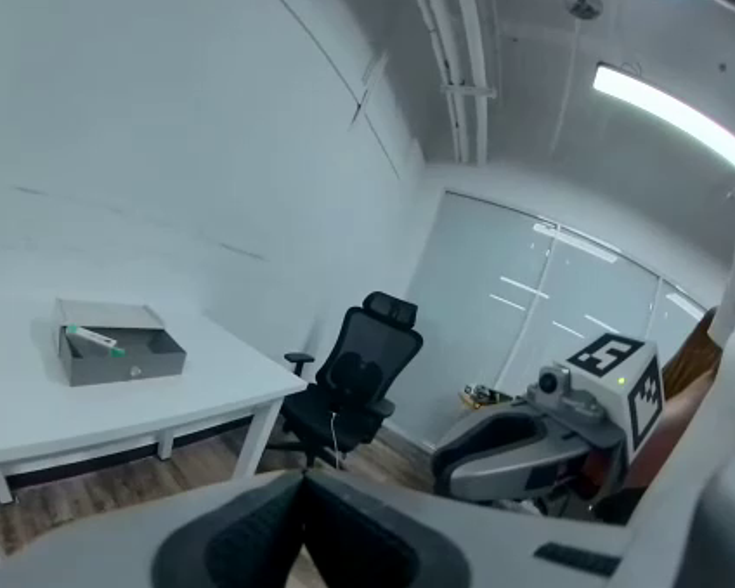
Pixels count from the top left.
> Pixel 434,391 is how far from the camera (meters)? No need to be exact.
2.3 m, roughly.
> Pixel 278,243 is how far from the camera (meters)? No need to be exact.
1.3 m, roughly.
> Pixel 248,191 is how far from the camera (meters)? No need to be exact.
1.0 m, roughly.
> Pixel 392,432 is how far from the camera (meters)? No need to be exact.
2.3 m, roughly.
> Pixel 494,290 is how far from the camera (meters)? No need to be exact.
2.4 m, roughly.
